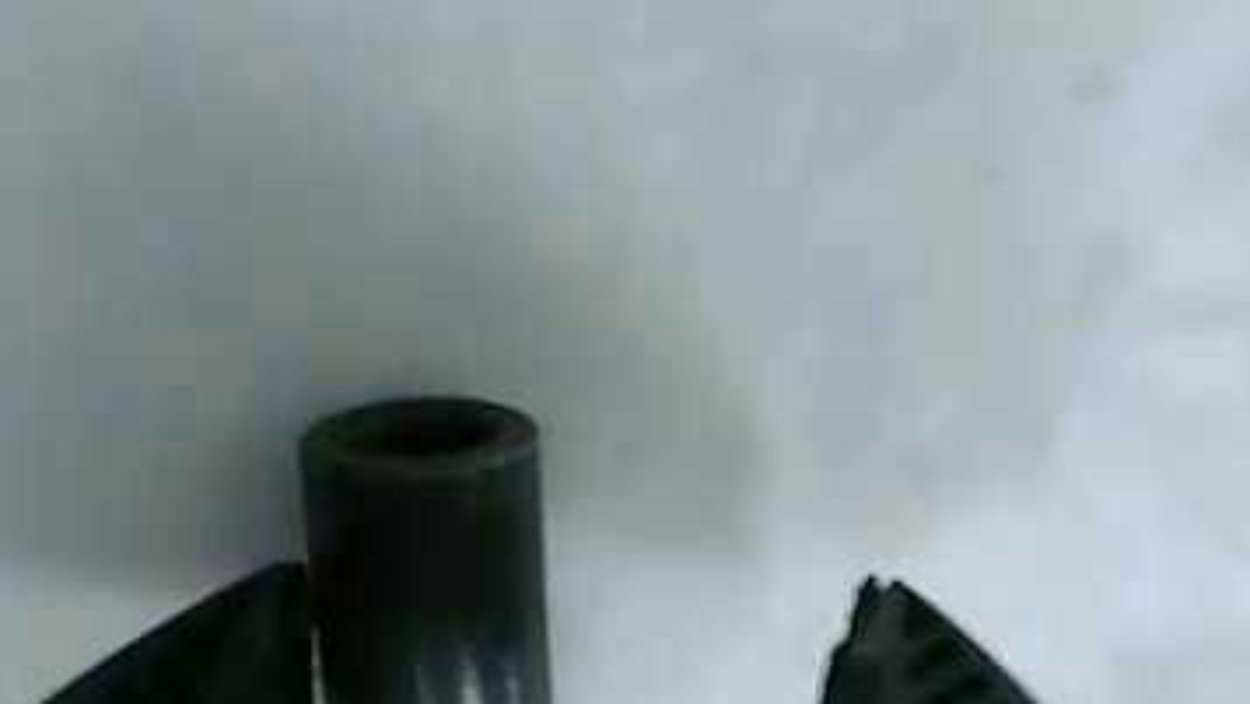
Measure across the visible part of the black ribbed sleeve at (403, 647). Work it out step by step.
True span ~ 1.9 cm
Opposite edges: (316, 652), (547, 639)
Span in the image = sqrt((547 - 316)**2 + (652 - 639)**2) = 231 px
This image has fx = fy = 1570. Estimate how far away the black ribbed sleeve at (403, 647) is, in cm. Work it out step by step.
Depth = focal length * true span / span in the image = 1570 * 1.9 / 231 = 12.9 cm
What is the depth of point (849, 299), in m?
0.132
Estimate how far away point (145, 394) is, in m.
0.130
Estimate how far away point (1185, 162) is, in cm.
13.2
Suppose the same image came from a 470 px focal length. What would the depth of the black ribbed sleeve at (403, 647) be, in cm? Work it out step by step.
Depth = focal length * true span / span in the image = 470 * 1.9 / 231 = 3.9 cm
